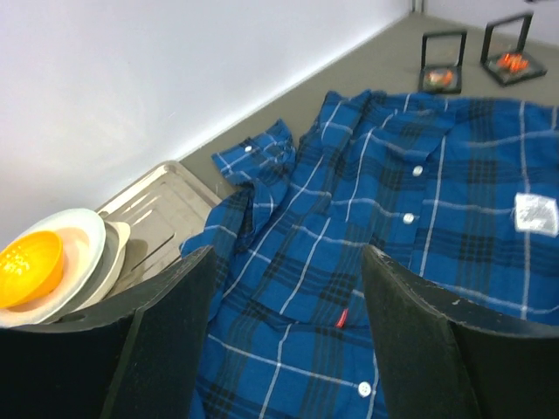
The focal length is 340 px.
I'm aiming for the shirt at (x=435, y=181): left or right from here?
Should be right.
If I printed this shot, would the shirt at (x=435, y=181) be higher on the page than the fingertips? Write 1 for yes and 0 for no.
1.
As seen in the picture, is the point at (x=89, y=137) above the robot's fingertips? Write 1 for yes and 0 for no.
1.
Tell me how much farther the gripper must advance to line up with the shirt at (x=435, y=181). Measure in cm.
25.8 cm along the approach axis.
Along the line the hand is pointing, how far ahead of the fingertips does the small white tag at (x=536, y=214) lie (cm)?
Around 17.5 cm to go.
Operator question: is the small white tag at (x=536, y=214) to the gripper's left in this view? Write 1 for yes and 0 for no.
0
